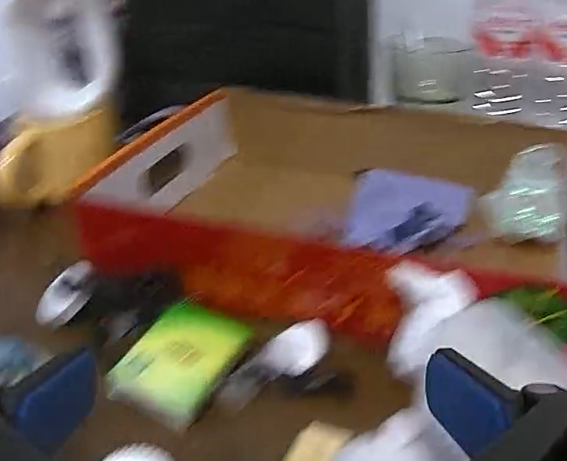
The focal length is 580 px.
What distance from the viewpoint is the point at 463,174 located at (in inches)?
19.04

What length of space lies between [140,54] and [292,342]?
0.42 metres

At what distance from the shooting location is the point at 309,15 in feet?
1.66

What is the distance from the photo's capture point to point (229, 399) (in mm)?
298

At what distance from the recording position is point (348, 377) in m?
0.31

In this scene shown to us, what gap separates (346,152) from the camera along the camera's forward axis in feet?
1.70

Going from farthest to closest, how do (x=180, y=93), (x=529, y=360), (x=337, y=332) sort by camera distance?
(x=180, y=93) → (x=337, y=332) → (x=529, y=360)

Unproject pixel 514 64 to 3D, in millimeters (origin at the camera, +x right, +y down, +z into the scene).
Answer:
(222, -158, 508)

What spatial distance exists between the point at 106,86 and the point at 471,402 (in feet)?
1.47

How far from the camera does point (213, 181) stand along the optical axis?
521mm

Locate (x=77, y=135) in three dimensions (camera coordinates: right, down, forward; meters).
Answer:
(-0.179, -0.083, 0.477)

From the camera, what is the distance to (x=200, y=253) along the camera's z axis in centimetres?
34.1

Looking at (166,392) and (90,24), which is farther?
(90,24)

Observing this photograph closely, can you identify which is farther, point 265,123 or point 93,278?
point 265,123

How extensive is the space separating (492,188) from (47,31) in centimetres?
41.5

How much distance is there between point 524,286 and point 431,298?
0.05 metres

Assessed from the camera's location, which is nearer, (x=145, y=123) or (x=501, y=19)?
(x=501, y=19)

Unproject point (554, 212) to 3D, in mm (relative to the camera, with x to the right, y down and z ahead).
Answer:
(195, -12, 385)

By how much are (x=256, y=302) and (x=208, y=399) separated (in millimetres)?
71

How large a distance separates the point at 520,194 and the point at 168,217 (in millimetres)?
244

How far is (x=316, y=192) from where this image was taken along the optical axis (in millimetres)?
501

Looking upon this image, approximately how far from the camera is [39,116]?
469 mm

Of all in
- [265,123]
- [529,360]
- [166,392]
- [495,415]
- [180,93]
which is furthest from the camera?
[180,93]
